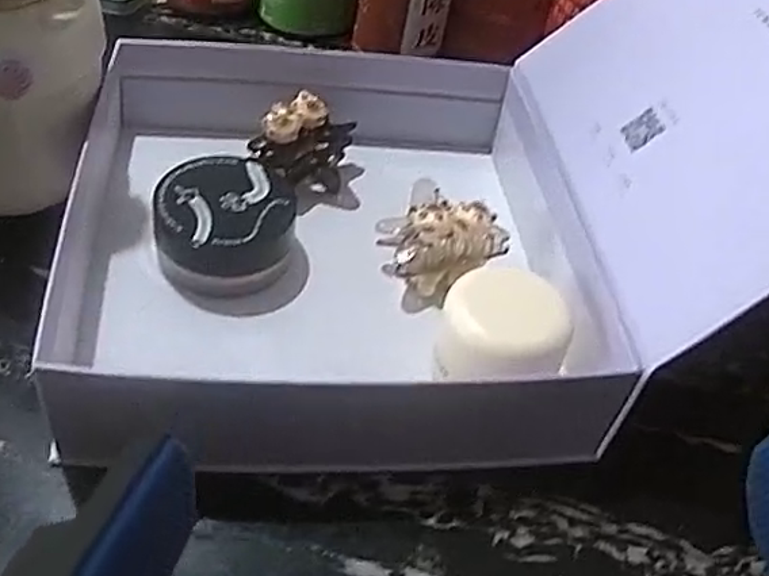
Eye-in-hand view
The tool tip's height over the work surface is 6.9 inches.
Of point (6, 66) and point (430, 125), point (430, 125) is lower.
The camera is 11.1 inches above the work surface.
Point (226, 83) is 1.4 inches above the work surface.
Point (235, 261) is 1.1 inches above the work surface.
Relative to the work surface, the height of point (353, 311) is 0.0 inches.
